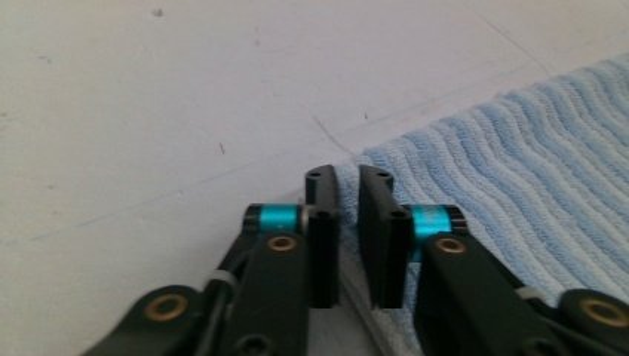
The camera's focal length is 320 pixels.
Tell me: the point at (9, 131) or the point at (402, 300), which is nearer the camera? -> the point at (402, 300)
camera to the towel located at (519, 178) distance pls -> roughly 4.8 inches
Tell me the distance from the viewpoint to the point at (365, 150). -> roughly 4.8 inches
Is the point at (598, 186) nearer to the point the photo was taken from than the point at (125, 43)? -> yes
